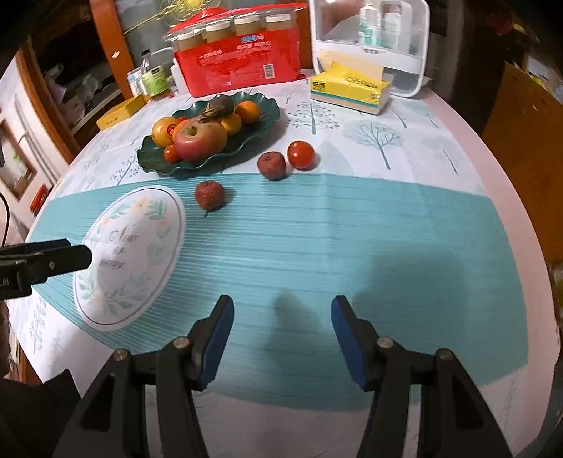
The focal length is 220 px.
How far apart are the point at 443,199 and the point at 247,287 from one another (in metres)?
0.239

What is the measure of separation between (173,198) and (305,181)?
0.161 m

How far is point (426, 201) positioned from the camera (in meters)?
0.206

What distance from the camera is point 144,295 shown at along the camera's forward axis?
0.580 feet

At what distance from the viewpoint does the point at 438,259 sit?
167mm

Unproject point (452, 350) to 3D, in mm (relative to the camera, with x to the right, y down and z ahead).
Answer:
(144, 98, 118)

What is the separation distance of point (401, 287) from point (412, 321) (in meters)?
0.031

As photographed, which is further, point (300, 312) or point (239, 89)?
point (239, 89)

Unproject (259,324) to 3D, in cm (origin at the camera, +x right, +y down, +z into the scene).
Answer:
(-1.7, 7.3, 15.6)

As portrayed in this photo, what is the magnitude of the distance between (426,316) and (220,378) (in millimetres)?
172

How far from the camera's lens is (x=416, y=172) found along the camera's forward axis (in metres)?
0.233

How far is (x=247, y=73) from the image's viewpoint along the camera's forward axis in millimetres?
418

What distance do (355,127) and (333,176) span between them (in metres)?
0.128

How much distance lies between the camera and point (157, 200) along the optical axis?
250 millimetres

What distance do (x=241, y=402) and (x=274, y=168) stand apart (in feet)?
0.712

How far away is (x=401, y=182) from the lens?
0.225 meters

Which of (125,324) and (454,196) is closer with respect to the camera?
(125,324)

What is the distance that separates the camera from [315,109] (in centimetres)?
33.9

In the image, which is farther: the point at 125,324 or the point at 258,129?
the point at 258,129

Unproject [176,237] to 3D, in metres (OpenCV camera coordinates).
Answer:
(-0.111, 0.008, 0.212)

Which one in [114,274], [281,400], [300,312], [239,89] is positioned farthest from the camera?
[239,89]

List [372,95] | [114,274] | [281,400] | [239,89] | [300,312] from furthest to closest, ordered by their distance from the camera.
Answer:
[239,89] → [372,95] → [114,274] → [300,312] → [281,400]

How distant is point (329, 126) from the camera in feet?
0.993
